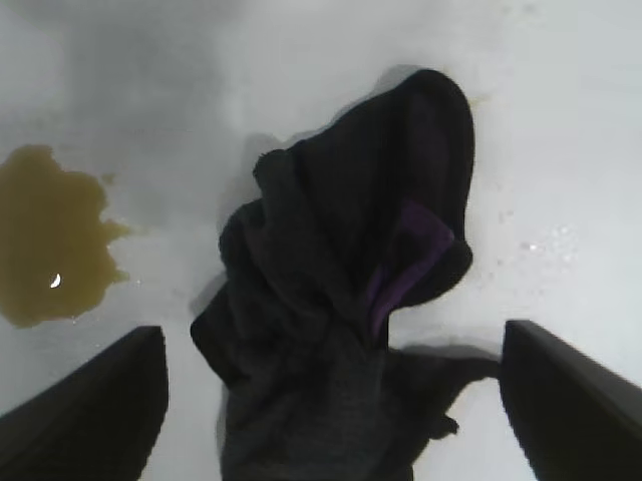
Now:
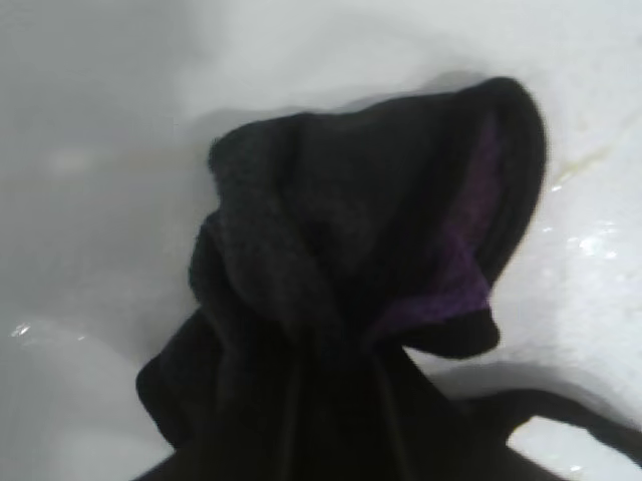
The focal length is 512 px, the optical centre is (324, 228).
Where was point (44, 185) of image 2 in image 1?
[60, 114]
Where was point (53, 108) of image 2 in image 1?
[68, 60]
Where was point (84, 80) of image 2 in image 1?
[90, 40]
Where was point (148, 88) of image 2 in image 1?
[133, 47]
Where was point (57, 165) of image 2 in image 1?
[69, 100]
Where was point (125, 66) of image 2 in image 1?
[118, 31]
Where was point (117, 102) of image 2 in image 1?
[112, 56]
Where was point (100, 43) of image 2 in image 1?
[101, 14]
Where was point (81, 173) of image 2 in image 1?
[85, 107]
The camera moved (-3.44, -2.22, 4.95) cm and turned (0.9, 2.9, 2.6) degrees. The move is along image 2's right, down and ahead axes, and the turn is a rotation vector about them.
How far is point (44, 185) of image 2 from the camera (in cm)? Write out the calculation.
Same point in image 1: (60, 114)
Lens distortion: small
Corrected for the turn = (60, 114) rotated by (-0.9, -2.9, -2.6) degrees = (22, 132)
Parallax in y = 132 - 185 = -53 px
Pixels from centre = 132 - 228 = -96 px
Depth = (focal length * move down - pixels from centre * move ahead) / parallax = (512 * (-2.22) - (-96) * 4.95) / (-53) = (-1136.64 - (-475.2)) / (-53) = -661.44 / (-53) = 12.5 cm
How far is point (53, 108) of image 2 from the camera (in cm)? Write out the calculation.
Same point in image 1: (68, 60)
Lens distortion: small
Corrected for the turn = (68, 60) rotated by (-0.9, -2.9, -2.6) degrees = (29, 77)
Parallax in y = 77 - 108 = -31 px
Pixels from centre = 77 - 228 = -151 px
Depth = (focal length * move down - pixels from centre * move ahead) / parallax = (512 * (-2.22) - (-151) * 4.95) / (-31) = (-1136.64 - (-747.45)) / (-31) = -389.19 / (-31) = 12.6 cm
